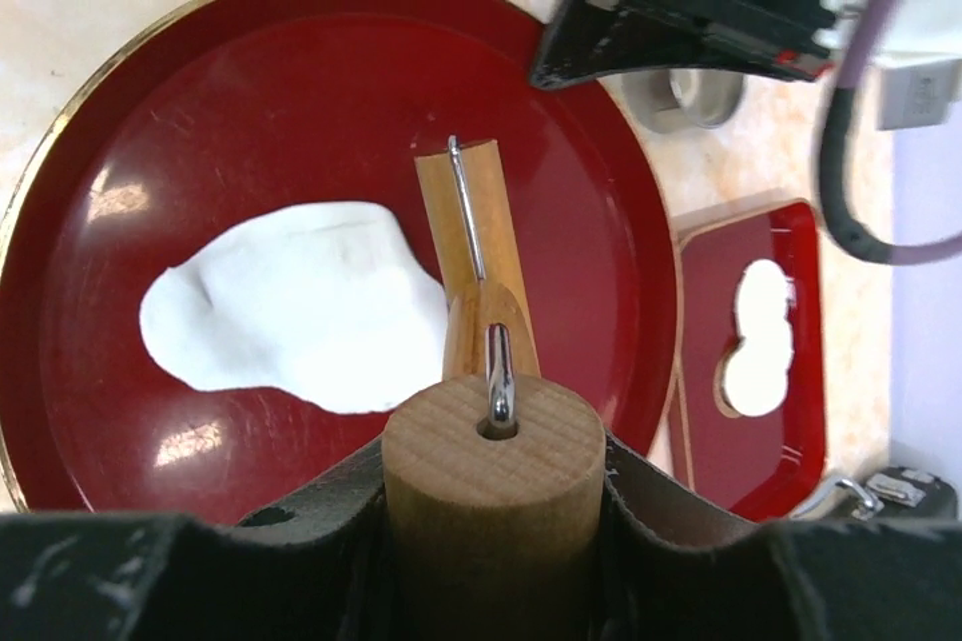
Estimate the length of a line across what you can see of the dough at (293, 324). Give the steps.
Real size ≈ 7.6 cm
Edge pixels: (293, 206), (293, 394)
Size in the image = 394 − 206 = 188 px
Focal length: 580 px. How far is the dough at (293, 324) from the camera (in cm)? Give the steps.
Distance from the camera = focal length × real size ÷ size in the image = 580 × 7.6 ÷ 188 = 23.4 cm
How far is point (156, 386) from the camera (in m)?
0.21
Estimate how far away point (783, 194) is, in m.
0.43
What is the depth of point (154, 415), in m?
0.21
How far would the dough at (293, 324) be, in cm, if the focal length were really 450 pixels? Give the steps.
Distance from the camera = focal length × real size ÷ size in the image = 450 × 7.6 ÷ 188 = 18.2 cm
